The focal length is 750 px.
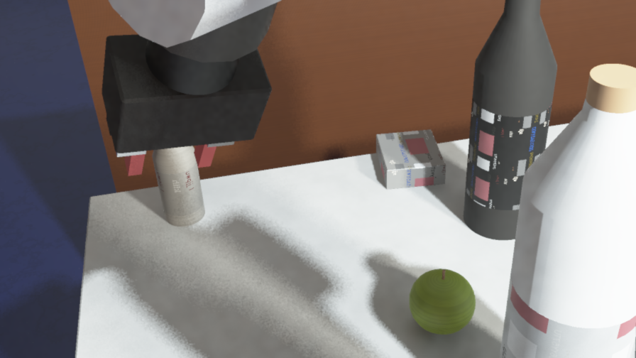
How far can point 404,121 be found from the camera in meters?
1.234

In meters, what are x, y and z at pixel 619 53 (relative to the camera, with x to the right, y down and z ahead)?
(0.502, -0.209, 1.243)

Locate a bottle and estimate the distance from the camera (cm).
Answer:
(179,185), 80.1 cm

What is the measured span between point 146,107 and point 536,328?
0.290 meters

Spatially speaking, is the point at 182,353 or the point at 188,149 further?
the point at 188,149

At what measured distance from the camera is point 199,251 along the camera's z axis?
2.610ft

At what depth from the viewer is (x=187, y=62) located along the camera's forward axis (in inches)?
16.97

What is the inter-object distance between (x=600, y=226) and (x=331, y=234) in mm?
407

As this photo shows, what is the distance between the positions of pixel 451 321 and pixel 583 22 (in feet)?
2.393

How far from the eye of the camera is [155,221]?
84.2 cm

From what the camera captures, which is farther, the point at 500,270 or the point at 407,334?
the point at 500,270

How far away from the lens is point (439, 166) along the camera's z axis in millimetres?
857

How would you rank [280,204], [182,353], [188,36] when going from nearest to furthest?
[188,36] → [182,353] → [280,204]

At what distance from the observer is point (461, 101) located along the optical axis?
1.235 m

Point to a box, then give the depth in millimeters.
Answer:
[410, 159], 870 millimeters

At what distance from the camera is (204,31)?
35.5cm

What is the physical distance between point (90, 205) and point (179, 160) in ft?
0.519

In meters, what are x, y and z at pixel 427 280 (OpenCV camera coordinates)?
(0.098, 0.091, 0.665)

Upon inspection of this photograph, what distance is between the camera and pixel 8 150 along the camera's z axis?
218.5 cm
